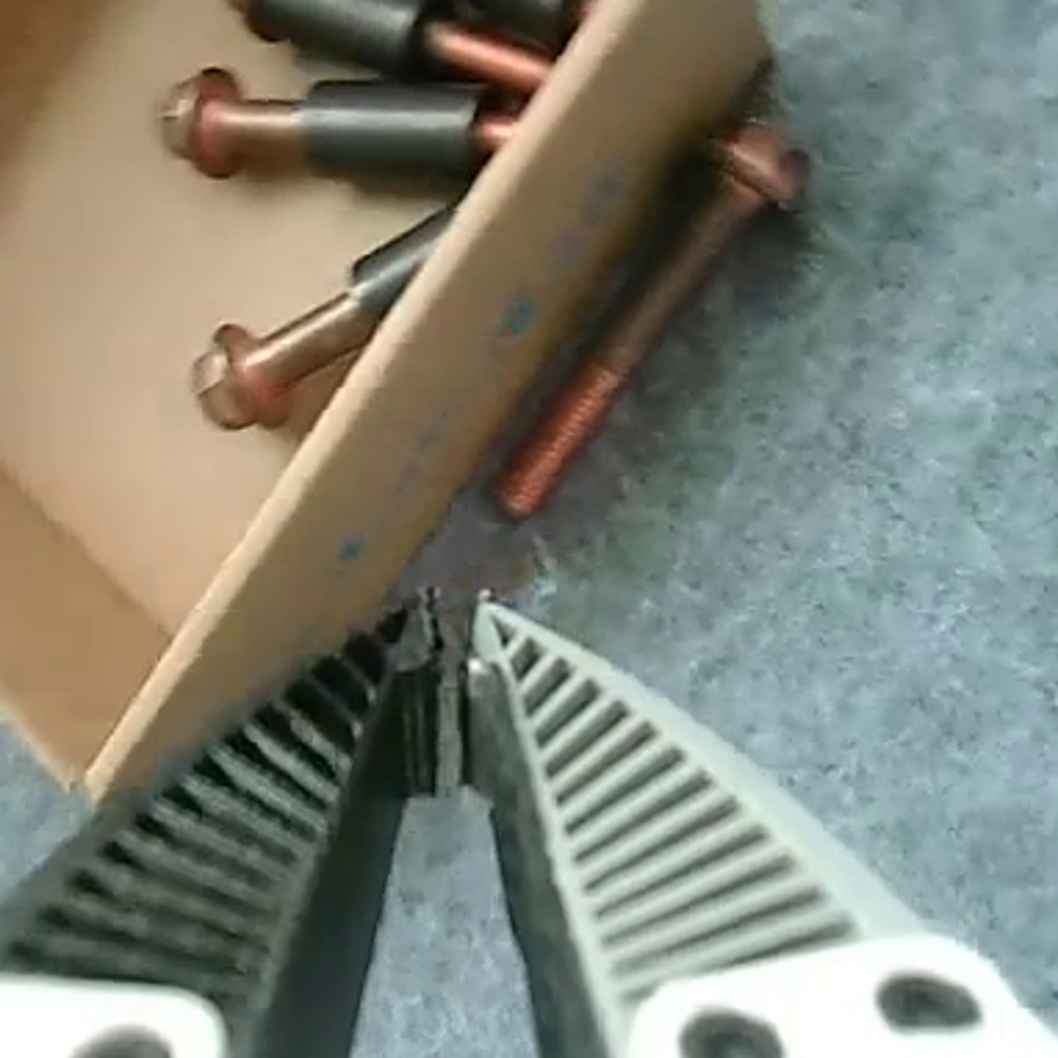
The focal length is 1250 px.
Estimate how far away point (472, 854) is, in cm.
21.4
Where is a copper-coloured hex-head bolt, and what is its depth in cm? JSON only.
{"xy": [763, 170], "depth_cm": 19.2}
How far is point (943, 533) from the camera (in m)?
0.191
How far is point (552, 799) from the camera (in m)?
0.099
